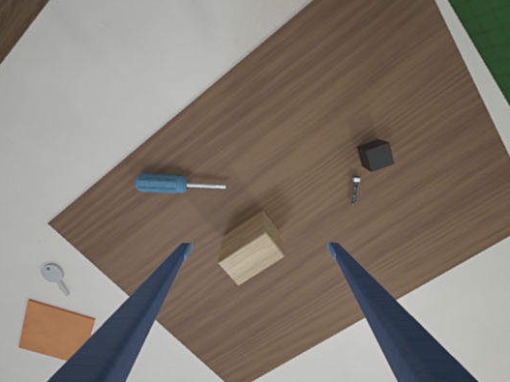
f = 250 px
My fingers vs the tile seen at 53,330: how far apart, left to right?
left by 26.7 cm
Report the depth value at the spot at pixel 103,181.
27.2 cm
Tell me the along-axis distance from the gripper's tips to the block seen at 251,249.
6.5 cm
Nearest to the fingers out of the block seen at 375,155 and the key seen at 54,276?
the block
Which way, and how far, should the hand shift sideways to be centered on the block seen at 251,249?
left by 0.7 cm
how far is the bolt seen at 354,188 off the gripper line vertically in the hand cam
up by 1.0 cm
